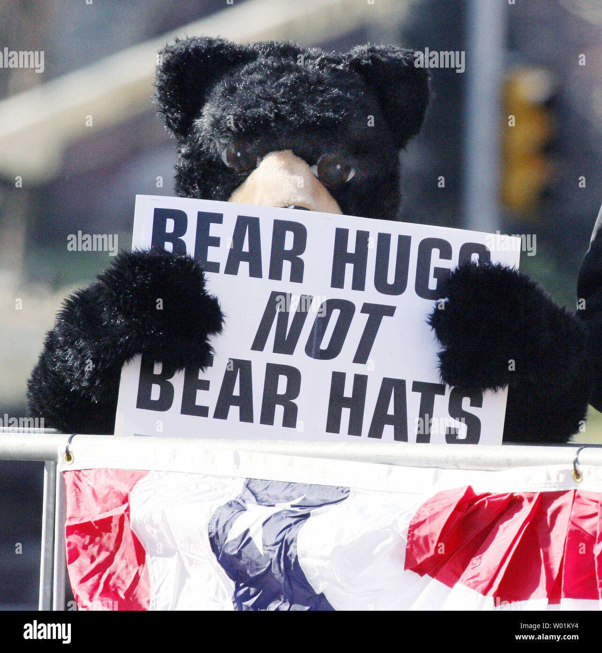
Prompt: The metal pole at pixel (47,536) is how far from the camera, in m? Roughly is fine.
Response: 2.06 m

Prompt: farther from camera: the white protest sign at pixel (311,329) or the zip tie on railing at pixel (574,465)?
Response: the white protest sign

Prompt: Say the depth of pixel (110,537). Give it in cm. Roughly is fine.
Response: 202 cm

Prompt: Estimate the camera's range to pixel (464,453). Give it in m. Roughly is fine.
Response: 1.82 m

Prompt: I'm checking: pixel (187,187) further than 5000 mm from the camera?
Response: no

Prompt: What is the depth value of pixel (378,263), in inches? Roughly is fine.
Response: 85 in

